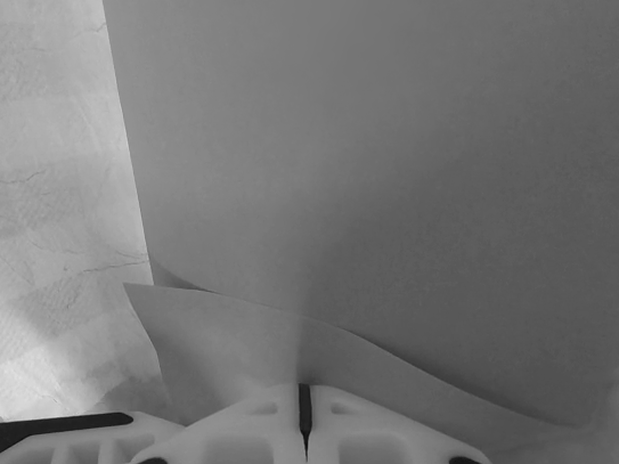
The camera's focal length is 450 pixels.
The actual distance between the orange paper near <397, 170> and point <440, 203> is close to 0.3 in.
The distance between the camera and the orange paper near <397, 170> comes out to 2.6 in.
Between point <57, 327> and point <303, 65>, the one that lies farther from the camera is point <57, 327>.
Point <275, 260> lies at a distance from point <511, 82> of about 2.0 in.
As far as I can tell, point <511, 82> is 2.1 in from the camera.
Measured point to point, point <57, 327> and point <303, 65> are 6.2 in apart.
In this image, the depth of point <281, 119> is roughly 2.9 in.
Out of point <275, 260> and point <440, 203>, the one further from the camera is point <275, 260>.
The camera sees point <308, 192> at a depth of 3.0 in.
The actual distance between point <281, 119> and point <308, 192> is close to 0.5 in.
